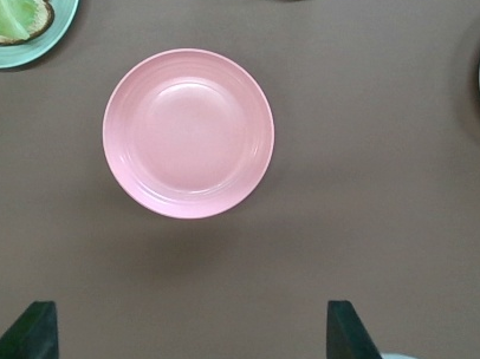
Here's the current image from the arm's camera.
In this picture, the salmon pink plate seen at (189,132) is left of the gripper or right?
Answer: left
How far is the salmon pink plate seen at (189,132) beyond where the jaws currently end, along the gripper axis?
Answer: 39 cm
